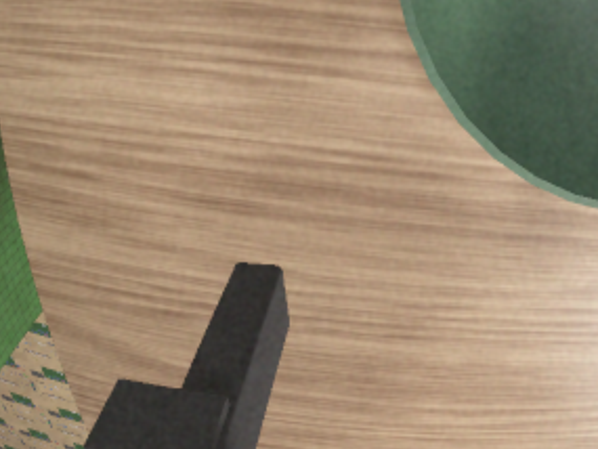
line length the point at (66, 233) to the point at (26, 32) (centimetres): 10.0
point-to-point distance the point at (473, 183)–the point at (450, 160) (centimetres): 1.4
depth reading for the point at (198, 95) (centimetres): 22.3
